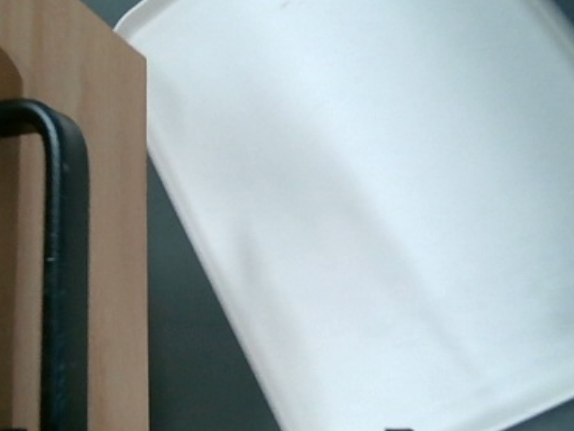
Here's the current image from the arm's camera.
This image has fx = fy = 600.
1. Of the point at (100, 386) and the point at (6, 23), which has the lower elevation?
point at (100, 386)
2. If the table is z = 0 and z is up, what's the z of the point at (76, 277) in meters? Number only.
0.270
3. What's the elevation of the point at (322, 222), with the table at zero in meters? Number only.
0.000
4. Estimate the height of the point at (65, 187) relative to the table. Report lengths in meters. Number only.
0.272
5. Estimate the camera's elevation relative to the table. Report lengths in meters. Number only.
0.398
